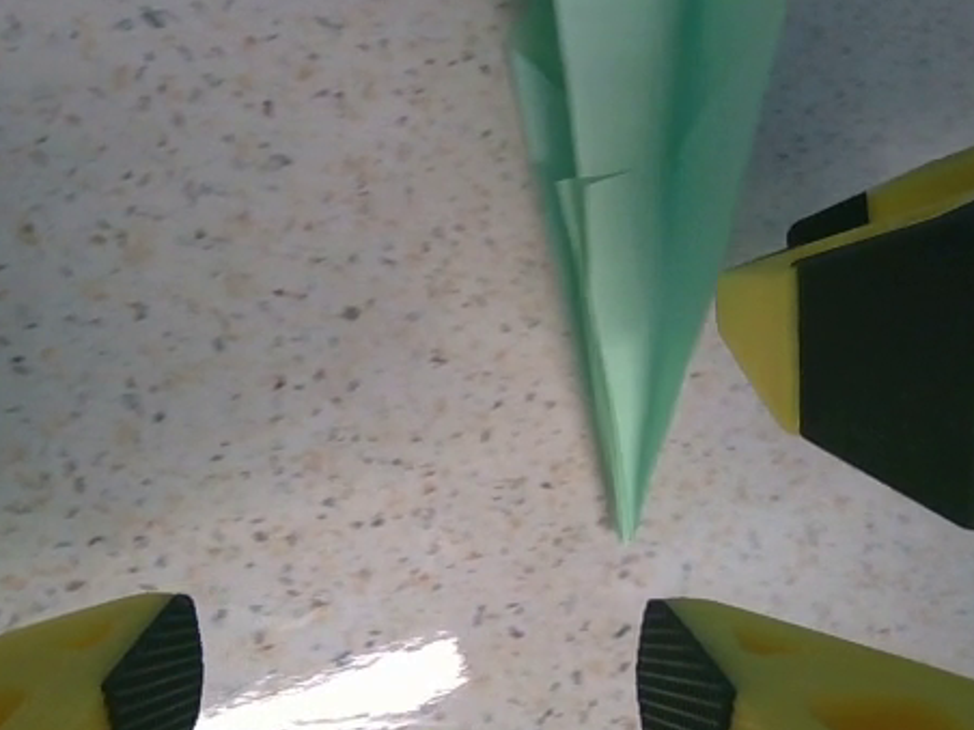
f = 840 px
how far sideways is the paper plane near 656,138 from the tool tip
Right: 0.061 metres
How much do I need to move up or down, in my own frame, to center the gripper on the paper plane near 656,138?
Up: 0.018 metres
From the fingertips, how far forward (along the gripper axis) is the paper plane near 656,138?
0.153 metres
